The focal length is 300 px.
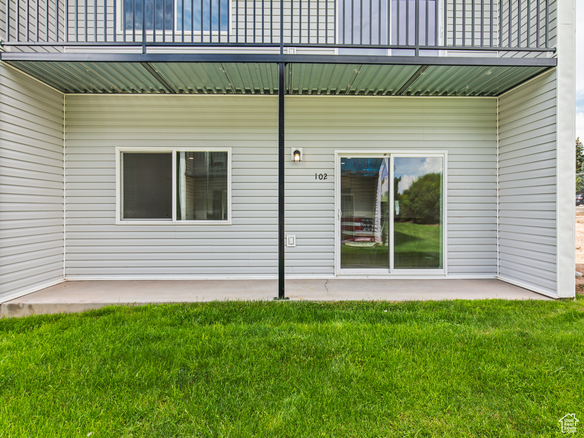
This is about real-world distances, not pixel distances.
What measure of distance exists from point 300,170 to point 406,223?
77.0 inches

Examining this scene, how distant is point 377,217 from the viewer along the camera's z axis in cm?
496

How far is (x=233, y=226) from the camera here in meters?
4.91

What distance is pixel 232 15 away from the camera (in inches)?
197

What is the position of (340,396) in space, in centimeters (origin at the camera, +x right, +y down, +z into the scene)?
(32, 115, 195)

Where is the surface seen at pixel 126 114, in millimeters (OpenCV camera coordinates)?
(-2652, -1666, 4820)

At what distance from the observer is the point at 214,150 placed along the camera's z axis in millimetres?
4871

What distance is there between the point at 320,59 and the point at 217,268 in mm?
3389

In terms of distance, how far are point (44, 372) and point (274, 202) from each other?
3.40 m

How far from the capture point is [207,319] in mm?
3195

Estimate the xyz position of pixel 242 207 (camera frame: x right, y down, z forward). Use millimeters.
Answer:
(-812, -181, 4902)

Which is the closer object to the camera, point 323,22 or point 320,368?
point 320,368

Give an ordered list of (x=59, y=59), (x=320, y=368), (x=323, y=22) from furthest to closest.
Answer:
(x=323, y=22) → (x=59, y=59) → (x=320, y=368)

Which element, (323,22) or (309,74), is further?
(323,22)

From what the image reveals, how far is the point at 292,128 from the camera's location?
4.89m

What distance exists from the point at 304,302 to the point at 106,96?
442 cm

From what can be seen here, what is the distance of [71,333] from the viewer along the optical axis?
9.27ft

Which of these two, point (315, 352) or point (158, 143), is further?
point (158, 143)

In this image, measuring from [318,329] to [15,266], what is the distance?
3.99 m

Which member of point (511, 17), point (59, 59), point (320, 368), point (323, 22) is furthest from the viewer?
point (323, 22)

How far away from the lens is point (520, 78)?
13.7ft

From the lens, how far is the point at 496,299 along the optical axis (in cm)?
376

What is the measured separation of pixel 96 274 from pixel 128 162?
1.86 m
